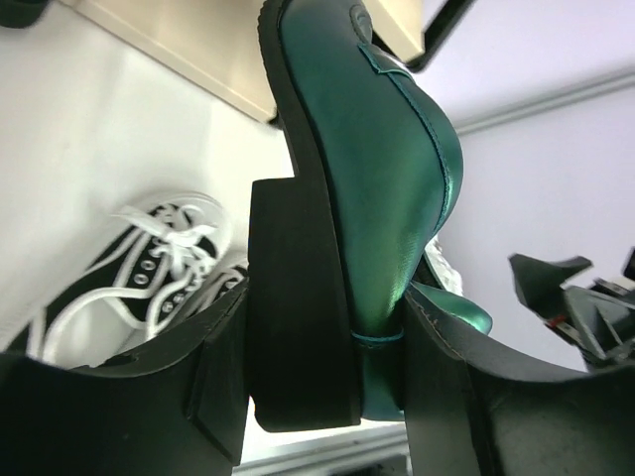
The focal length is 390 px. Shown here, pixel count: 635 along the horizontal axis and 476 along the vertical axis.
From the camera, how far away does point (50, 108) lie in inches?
13.02

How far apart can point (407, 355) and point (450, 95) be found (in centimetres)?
90.7

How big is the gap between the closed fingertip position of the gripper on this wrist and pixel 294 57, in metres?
0.090

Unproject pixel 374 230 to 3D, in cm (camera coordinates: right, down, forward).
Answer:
(1.7, -0.3, 12.7)

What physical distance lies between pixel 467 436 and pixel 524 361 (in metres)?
0.017

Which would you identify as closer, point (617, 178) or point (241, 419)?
point (241, 419)

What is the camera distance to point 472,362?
0.070 meters

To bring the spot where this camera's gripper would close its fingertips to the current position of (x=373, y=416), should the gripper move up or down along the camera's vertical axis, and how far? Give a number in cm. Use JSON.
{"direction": "down", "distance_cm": 3.8}

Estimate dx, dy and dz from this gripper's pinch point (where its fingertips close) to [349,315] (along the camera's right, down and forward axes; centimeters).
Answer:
(0.8, 0.5, -2.6)

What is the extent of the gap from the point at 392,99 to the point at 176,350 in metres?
0.107

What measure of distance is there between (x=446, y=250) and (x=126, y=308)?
79.7 cm

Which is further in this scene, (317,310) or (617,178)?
(617,178)

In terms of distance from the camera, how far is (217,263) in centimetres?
39.2

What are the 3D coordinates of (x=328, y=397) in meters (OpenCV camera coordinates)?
(0.002, 0.049, 0.118)

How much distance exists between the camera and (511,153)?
2.972ft

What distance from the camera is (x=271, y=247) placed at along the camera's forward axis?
0.428 feet

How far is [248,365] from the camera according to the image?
121 millimetres

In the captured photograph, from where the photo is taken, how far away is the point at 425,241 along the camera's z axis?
133mm

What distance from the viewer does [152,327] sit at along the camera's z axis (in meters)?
0.289

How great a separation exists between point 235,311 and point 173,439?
0.045 meters

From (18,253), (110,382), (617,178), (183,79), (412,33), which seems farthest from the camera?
(617,178)

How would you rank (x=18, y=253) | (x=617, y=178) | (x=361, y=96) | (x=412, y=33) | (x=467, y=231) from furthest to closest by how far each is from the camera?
(x=467, y=231), (x=617, y=178), (x=412, y=33), (x=18, y=253), (x=361, y=96)

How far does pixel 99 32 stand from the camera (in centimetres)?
37.1

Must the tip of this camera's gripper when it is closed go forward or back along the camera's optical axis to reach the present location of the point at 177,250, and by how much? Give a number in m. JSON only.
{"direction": "forward", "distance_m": 0.182}

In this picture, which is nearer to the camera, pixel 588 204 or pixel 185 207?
pixel 185 207

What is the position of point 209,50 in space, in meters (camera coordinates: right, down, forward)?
(-0.129, -0.215, 0.439)

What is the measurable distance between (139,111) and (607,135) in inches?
34.16
